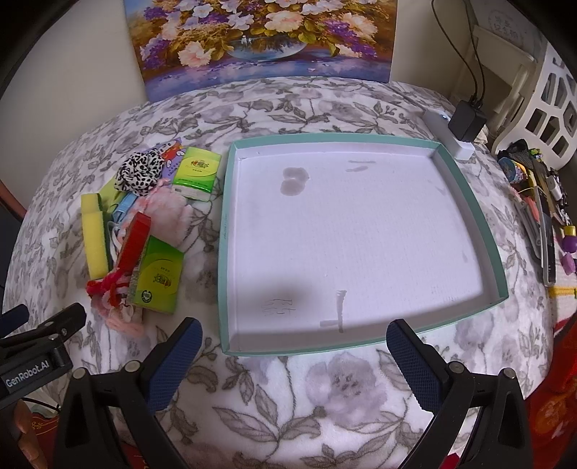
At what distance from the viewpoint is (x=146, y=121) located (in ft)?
1.128

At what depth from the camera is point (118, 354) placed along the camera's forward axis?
0.552ft

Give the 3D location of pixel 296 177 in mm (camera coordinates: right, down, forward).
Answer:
(4, -88, 246)

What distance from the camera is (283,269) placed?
203 millimetres

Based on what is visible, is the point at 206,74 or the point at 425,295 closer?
the point at 425,295

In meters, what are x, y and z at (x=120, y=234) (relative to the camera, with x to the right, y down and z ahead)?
(-0.182, -0.021, 0.184)

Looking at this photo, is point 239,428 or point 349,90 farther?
point 349,90

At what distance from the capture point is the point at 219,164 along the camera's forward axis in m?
0.263

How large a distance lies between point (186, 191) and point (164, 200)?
0.027 metres

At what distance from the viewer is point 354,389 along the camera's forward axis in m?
0.159

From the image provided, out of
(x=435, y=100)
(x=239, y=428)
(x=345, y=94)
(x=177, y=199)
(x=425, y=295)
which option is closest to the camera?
(x=239, y=428)

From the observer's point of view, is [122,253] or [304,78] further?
[304,78]

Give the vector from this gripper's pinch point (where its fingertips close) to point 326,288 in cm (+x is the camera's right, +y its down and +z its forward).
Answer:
(2.9, -0.6, 6.6)

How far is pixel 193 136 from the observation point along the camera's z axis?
29.6 centimetres

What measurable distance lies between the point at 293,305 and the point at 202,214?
0.143m

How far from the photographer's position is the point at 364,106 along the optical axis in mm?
318

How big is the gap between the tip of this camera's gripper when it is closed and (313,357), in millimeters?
69

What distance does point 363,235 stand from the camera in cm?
21.5

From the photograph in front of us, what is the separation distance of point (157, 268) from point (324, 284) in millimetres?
151

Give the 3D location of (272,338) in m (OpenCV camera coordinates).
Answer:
(-0.017, 0.072, 0.179)

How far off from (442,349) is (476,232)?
0.490ft

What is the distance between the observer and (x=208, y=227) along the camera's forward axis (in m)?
0.226

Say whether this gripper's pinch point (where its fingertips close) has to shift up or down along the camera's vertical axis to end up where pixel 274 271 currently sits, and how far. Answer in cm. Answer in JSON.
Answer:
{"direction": "up", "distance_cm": 2.0}

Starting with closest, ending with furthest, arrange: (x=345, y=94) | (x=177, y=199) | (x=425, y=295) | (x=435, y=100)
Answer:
(x=425, y=295) < (x=177, y=199) < (x=345, y=94) < (x=435, y=100)

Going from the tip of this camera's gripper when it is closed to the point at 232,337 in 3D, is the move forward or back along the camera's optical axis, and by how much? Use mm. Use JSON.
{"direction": "forward", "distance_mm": 44}

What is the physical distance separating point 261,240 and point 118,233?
0.531 feet

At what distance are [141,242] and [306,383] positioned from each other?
0.600 feet
